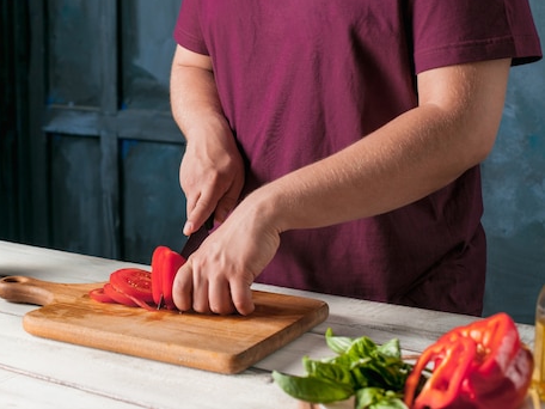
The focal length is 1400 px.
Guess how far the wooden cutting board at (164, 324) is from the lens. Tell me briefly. 5.5 ft or so.
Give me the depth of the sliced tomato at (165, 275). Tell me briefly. 5.7 ft.
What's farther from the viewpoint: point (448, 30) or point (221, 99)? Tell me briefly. It's point (221, 99).
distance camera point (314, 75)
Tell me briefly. It's 6.5 ft away.
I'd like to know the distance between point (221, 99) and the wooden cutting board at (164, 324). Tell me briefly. Straight line: 1.8 ft.
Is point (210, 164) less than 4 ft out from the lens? nope
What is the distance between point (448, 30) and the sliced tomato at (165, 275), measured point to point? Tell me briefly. I'd say 1.6 ft.
